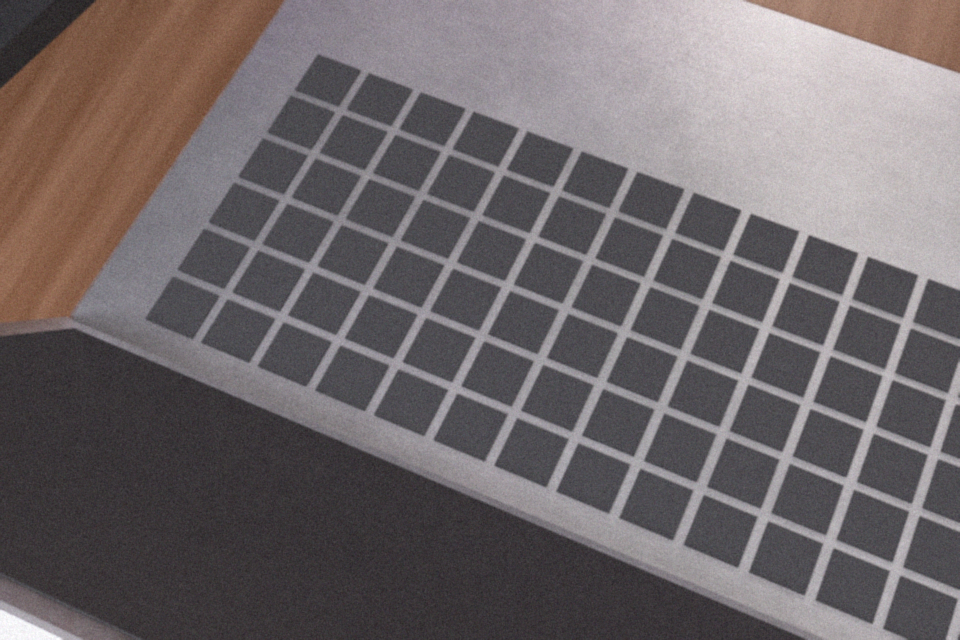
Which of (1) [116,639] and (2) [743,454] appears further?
(2) [743,454]

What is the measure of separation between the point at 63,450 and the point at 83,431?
0.018 meters

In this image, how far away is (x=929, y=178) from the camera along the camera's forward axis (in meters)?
0.460

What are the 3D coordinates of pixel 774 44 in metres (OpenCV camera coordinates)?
(0.099, -0.093, 0.487)

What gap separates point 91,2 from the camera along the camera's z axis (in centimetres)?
50.8

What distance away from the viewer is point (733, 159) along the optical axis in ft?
1.520

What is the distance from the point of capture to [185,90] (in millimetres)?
490

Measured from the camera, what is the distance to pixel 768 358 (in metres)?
0.427

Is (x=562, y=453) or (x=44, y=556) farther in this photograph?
(x=562, y=453)

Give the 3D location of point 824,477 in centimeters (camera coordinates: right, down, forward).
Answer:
(9.7, 4.5, 41.0)

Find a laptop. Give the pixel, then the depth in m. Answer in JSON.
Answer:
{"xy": [512, 344], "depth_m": 0.430}

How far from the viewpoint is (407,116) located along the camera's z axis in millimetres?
470

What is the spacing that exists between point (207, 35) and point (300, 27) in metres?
0.036

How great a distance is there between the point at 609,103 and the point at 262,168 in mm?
115

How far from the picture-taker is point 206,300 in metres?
0.435

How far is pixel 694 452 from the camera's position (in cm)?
41.2

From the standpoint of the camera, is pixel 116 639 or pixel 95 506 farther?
pixel 95 506

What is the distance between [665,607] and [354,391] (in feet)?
0.375
